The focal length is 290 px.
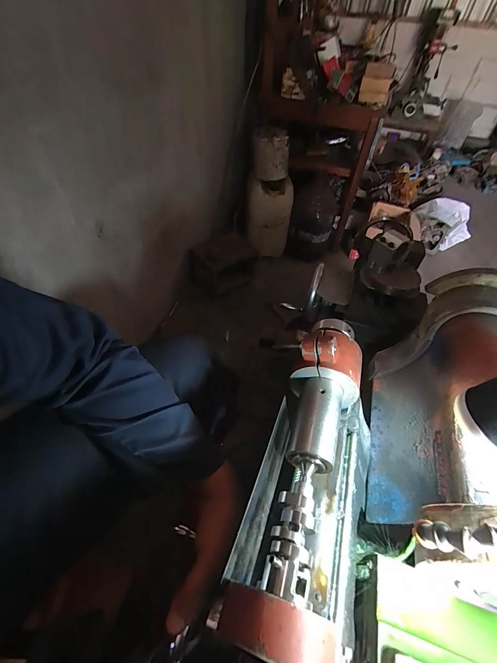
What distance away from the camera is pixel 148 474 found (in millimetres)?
337

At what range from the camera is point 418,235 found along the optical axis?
182.9cm

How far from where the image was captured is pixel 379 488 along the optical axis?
403 millimetres

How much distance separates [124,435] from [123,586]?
1.774 ft

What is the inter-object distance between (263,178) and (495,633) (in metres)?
1.576

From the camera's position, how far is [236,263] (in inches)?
59.03

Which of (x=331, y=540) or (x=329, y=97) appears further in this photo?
(x=329, y=97)

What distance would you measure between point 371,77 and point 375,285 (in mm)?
1225

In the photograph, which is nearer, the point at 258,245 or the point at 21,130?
the point at 21,130

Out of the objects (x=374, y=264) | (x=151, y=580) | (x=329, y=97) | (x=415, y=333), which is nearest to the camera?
(x=415, y=333)

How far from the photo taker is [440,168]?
7.060 ft

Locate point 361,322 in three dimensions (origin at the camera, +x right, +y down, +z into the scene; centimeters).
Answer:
(24.6, -2.0, 63.4)

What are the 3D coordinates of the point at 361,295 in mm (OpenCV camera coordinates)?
(235, -75, 608)

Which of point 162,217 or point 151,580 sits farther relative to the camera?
point 162,217

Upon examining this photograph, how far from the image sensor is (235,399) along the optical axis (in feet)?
3.094

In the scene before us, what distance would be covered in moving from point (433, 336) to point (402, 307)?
16.9 cm

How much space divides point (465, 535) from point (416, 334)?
0.359 metres

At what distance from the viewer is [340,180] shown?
1535 mm

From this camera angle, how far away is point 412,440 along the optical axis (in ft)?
1.318

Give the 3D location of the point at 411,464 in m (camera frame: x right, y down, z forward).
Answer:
(0.213, 0.174, 0.383)

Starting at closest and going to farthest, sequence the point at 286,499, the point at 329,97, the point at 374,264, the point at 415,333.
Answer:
the point at 286,499 → the point at 415,333 → the point at 374,264 → the point at 329,97

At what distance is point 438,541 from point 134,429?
0.967ft

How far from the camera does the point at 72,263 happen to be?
2.609 feet
